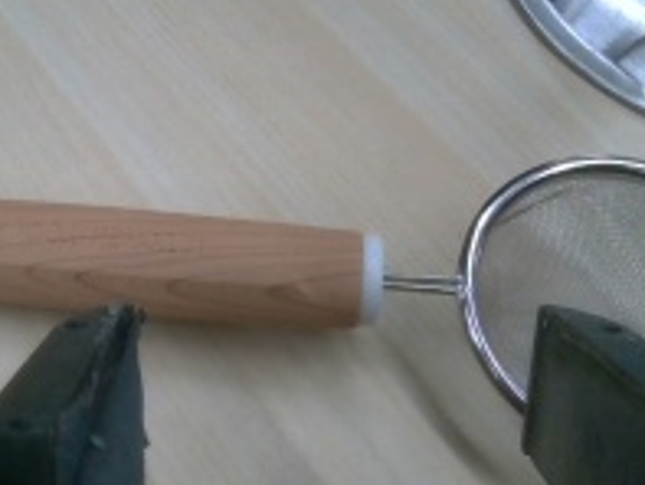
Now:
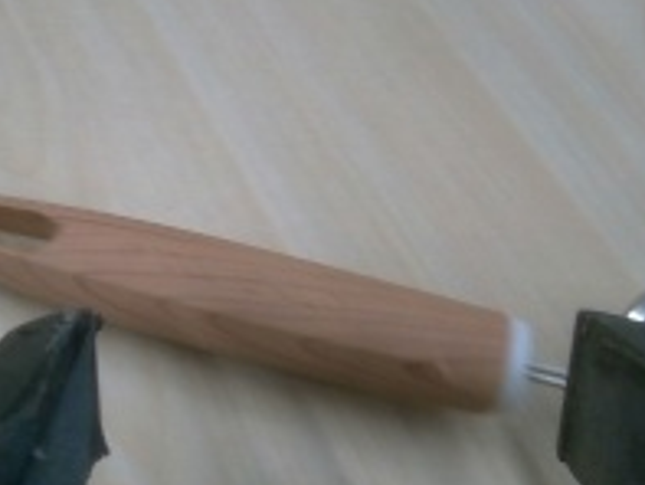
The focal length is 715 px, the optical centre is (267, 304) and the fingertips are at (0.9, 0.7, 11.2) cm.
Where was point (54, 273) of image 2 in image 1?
out of view
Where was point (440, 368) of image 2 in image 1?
[300, 289]
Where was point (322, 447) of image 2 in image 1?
[209, 385]
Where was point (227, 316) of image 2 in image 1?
[92, 272]
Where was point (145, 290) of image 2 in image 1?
[11, 260]
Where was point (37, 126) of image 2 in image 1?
out of view
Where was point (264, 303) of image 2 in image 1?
[126, 253]
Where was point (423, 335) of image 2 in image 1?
[282, 261]
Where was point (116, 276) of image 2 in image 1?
out of view
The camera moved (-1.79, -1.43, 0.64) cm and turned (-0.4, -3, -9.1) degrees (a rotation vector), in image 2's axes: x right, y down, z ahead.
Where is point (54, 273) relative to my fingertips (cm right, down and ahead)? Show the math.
Match in image 1: out of view, so can't triangulate
Depth ≈ 13.9 cm
Right of the camera = (x − centre x) × depth / focal length = (54 − 267) × 13.9 / 715 = -4.1 cm
Down from the camera = (y − centre y) × depth / focal length = (273 − 304) × 13.9 / 715 = -0.6 cm
Offset = (right, down, depth) − fingertips = (-4.1, -0.6, 13.9) − (0.9, 0.7, 11.2) = (-5.0, -1.3, 2.7) cm
Between the fingers? no
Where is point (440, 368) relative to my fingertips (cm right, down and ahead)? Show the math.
Match in image 1: (300, 289)
Lens distortion: small
Corrected for the turn = (300, 289) rotated by (0.4, 3, 9.1) degrees = (340, 292)
Parallax in x = 340 − 440 = -100 px
Pixels from centre = 340 − 267 = 73 px
Depth = (focal length × move right − pixels from centre × move ahead) / parallax = (715 × (-1.79) − 73 × 0.64) / (-100) = (-1279.85 − 46.72) / (-100) = -1326.57 / (-100) = 13.3 cm
Right of the camera = (x − centre x) × depth / focal length = (440 − 267) × 13.3 / 715 = 3.2 cm
Down from the camera = (y − centre y) × depth / focal length = (368 − 304) × 13.3 / 715 = 1.2 cm
Offset = (right, down, depth) − fingertips = (3.2, 1.2, 13.3) − (0.9, 0.7, 11.2) = (2.3, 0.5, 2.1) cm
Between the fingers? no
